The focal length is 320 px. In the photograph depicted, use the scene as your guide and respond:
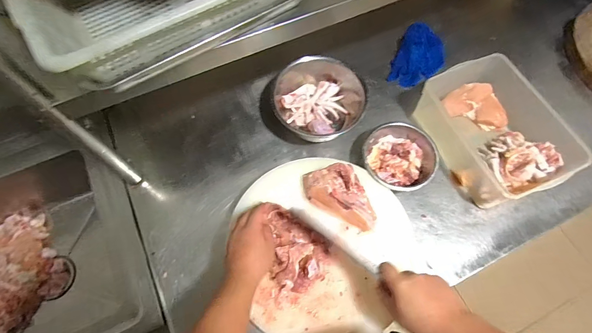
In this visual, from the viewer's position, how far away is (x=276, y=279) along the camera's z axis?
1.954ft

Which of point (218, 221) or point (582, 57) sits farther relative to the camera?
point (582, 57)

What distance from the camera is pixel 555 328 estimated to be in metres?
1.467

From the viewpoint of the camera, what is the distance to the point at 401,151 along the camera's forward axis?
29.09 inches

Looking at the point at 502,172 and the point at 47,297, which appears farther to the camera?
the point at 47,297

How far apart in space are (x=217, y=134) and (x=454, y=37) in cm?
79.4

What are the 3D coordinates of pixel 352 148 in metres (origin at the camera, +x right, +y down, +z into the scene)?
(0.135, -0.044, 0.768)

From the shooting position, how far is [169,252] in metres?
0.680

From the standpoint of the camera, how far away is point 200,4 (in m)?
0.429

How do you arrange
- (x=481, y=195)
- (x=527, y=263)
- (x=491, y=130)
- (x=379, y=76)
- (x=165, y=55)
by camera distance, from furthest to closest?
(x=527, y=263), (x=379, y=76), (x=491, y=130), (x=481, y=195), (x=165, y=55)

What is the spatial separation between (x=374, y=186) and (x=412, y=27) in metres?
0.511

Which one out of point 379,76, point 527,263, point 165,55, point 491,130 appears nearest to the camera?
point 165,55

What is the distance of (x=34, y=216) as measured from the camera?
0.889 m

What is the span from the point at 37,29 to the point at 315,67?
586 millimetres

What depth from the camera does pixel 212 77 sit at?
2.687 feet

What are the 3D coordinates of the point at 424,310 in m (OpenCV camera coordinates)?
(0.177, 0.199, 0.441)

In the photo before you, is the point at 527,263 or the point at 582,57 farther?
the point at 527,263

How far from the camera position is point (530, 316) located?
1519 mm

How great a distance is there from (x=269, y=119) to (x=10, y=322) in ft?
2.788

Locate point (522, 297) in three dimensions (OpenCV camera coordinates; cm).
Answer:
(108.4, 62.5, 152.9)

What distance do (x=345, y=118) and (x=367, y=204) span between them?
25.5 centimetres

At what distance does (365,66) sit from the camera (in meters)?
0.868

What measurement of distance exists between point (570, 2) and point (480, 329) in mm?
1120
